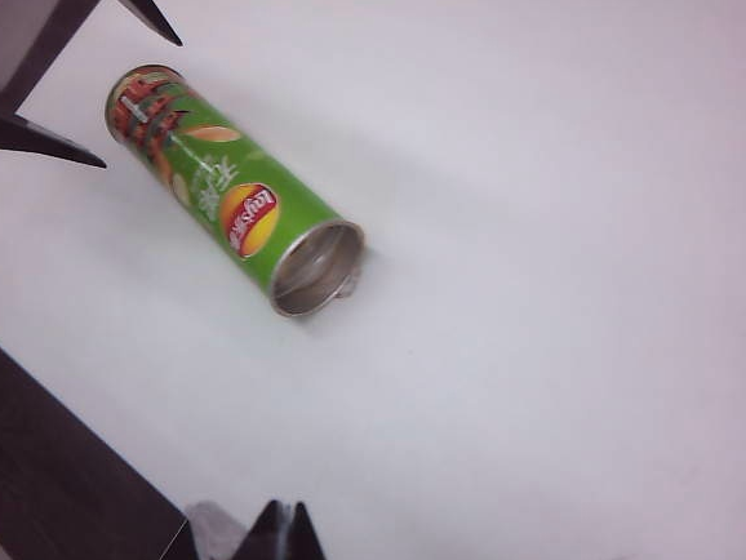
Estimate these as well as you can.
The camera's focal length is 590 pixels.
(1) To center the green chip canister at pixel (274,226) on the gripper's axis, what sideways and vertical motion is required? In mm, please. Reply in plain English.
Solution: To center the green chip canister at pixel (274,226) on the tool axis, the gripper moves 32 mm left and 59 mm down.
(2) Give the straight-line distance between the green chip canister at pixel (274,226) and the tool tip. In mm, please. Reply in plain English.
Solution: The straight-line distance between the gripper tips and the green chip canister at pixel (274,226) is 237 mm.
